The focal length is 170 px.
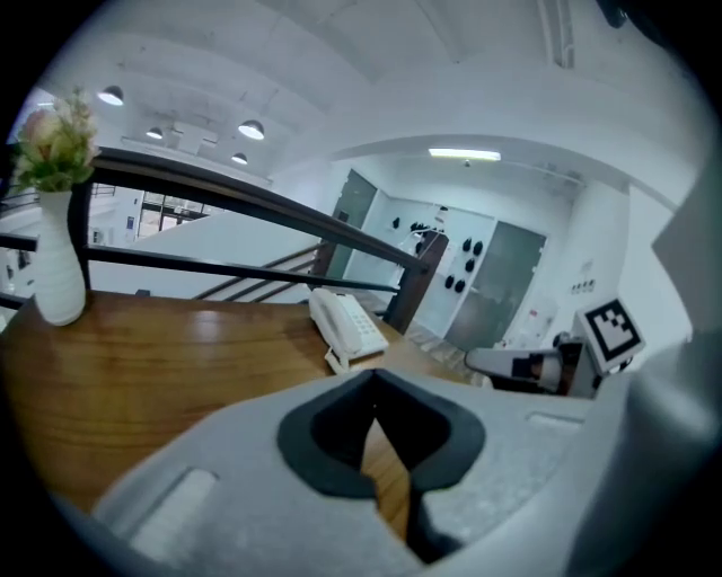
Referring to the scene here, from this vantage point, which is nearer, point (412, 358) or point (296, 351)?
point (296, 351)

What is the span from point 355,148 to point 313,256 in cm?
188.5

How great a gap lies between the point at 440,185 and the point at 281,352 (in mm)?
4544

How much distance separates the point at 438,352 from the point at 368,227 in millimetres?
3543

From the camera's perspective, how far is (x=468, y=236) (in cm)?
331.9

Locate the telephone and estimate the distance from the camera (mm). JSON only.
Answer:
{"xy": [348, 325], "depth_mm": 499}

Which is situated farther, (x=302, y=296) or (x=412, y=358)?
(x=302, y=296)

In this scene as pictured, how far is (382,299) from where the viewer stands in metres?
4.502

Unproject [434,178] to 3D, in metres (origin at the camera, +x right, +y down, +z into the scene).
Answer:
(1.643, -2.676, 3.611)

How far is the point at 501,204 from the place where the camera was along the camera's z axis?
278.9 cm

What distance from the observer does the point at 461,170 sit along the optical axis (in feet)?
10.423

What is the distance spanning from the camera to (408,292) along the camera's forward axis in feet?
5.209

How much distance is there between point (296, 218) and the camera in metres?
0.568

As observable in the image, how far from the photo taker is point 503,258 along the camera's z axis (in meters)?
2.902

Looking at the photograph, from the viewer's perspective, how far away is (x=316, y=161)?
327.0 cm

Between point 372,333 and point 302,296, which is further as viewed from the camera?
point 302,296

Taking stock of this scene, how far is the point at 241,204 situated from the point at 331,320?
458 mm

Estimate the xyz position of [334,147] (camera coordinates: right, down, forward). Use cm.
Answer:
(-61.9, -259.7, 259.1)
